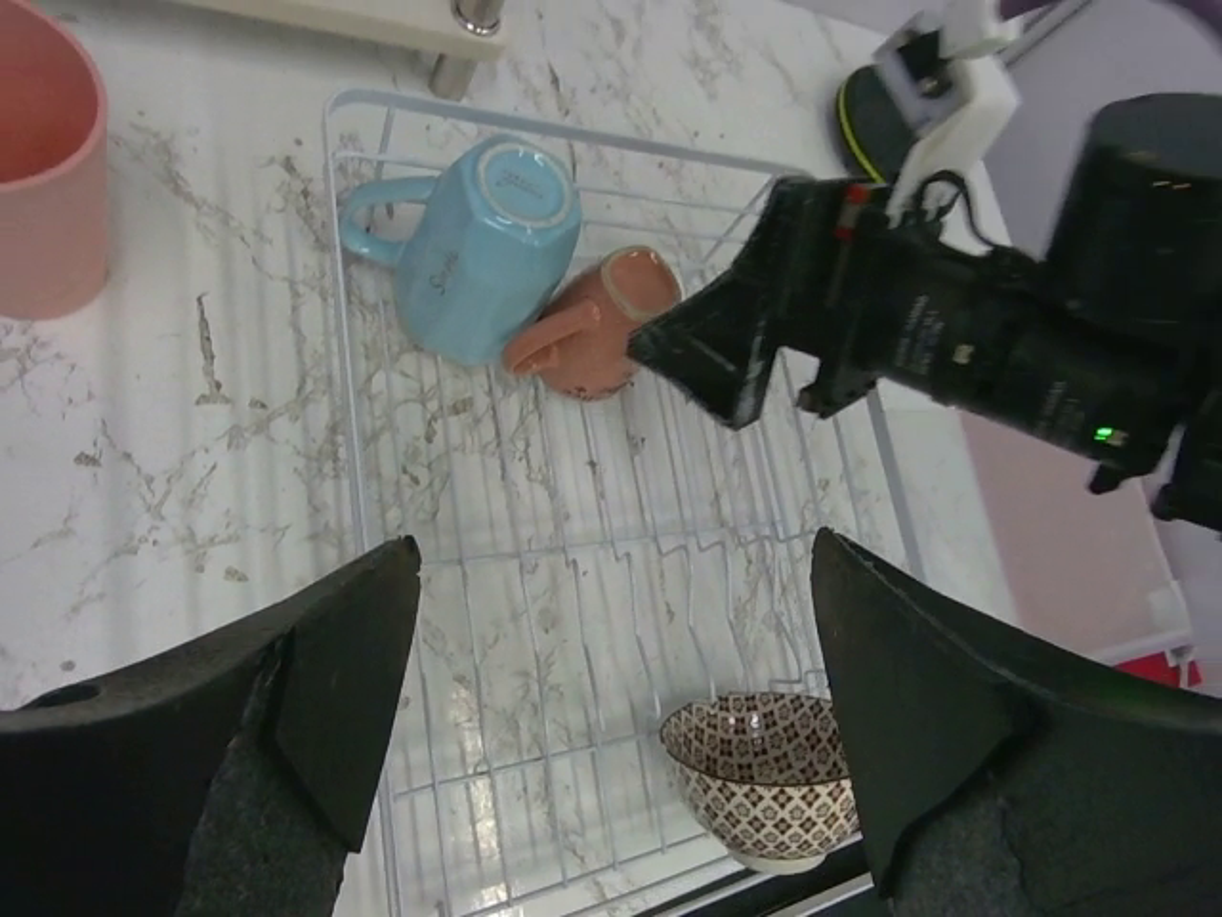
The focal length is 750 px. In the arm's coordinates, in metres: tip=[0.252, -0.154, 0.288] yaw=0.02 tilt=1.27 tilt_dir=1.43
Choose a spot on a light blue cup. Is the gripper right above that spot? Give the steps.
Light blue cup: at (482, 266)
Spot straight below the gripper: (368, 665)
Gap right in the picture ≈ 0.015 m
Gap up in the picture ≈ 0.177 m
Picture right, in the arm's axes = (cos(yaw), sin(yaw)) = (cos(0.02), sin(0.02)) = (1.000, 0.020)
Picture up, in the arm's axes = (-sin(yaw), cos(yaw)) = (-0.020, 1.000)
Move = gap right × picture right + gap up × picture up = 0.015 × (1.000, 0.020) + 0.177 × (-0.020, 1.000) = (0.011, 0.177) m
New position = tip + move = (0.252, -0.154) + (0.011, 0.177) = (0.263, 0.023) m
Distance to move = √(0.011² + 0.177²) = 0.177 m
Lined up (within 0.02 m)? 0.177 ≥ 0.02, so no
